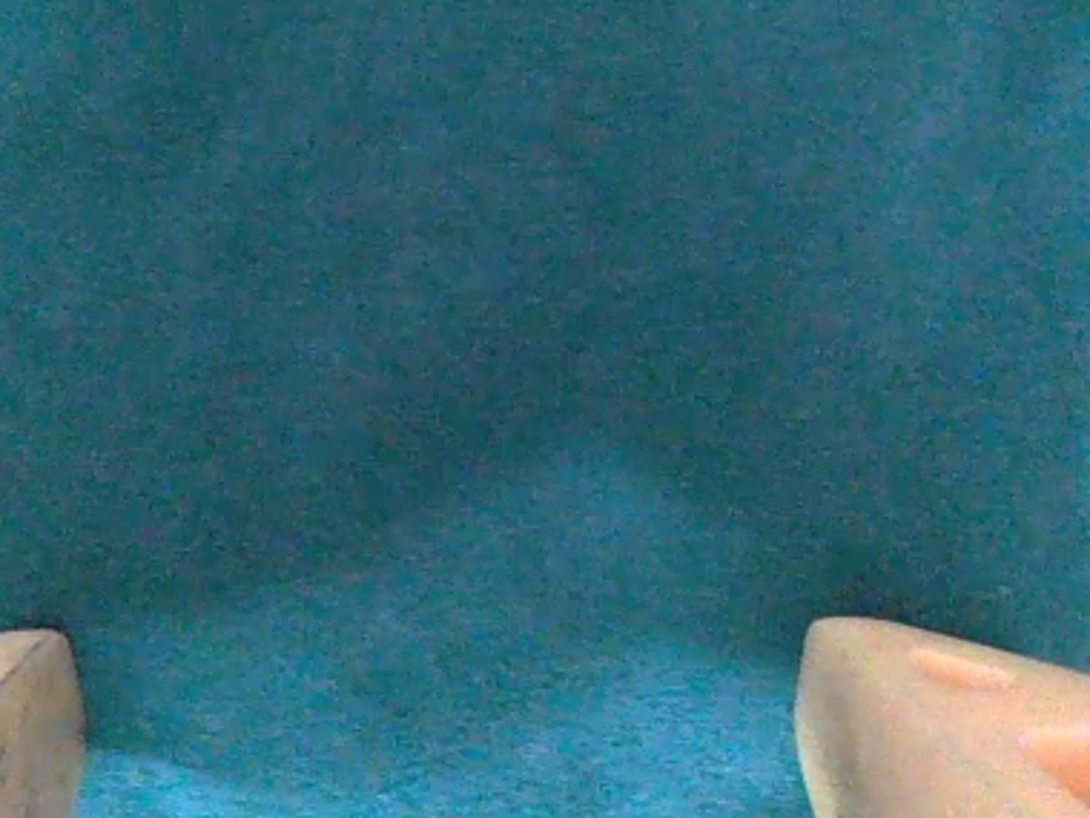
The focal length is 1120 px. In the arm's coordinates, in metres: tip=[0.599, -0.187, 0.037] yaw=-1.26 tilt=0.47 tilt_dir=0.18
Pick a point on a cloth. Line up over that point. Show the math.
Cloth: pixel (420, 139)
Spot straight below the gripper: (438, 666)
Gap right in the image: about -0.001 m
Gap up in the image: about 0.045 m
Image right, in the arm's axes = (cos(yaw), sin(yaw)) = (cos(-1.26), sin(-1.26)) = (0.306, -0.952)
Image up, in the arm's axes = (-sin(yaw), cos(yaw)) = (0.952, 0.306)
Move = gap right * image right + gap up * image up = -0.001 * (0.306, -0.952) + 0.045 * (0.952, 0.306) = (0.043, 0.015) m
Goal = tip + move = (0.599, -0.187) + (0.043, 0.015) = (0.642, -0.172) m
Length of the move = sqrt(0.043^2 + 0.015^2) = 0.046 m
Lined up before moving (within 0.02 m)? 0.046 >= 0.02, so no
